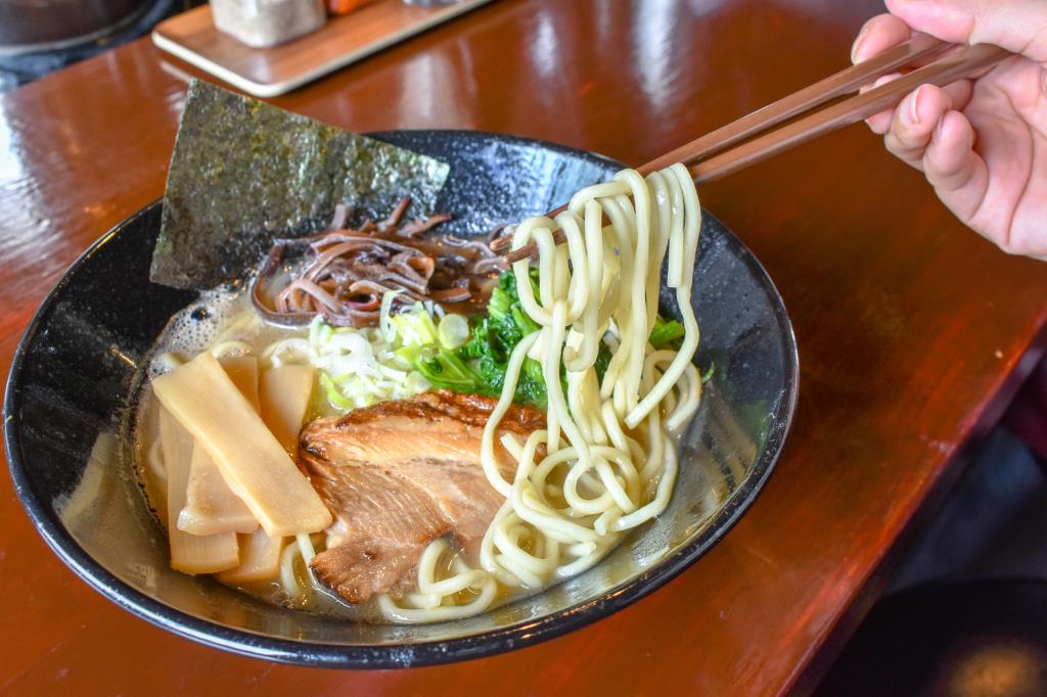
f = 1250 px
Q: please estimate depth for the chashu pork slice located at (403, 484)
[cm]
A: It's roughly 35.4 cm from the lens.
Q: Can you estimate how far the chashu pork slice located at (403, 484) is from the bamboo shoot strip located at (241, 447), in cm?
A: Straight line: 4.6 cm.
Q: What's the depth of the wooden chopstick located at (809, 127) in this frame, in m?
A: Its depth is about 0.338 m.
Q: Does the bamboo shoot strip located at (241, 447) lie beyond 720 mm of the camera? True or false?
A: false
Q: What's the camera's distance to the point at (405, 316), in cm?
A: About 40.7 cm from the camera.
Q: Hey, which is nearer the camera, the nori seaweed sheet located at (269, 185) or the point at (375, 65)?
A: The nori seaweed sheet located at (269, 185) is closest.
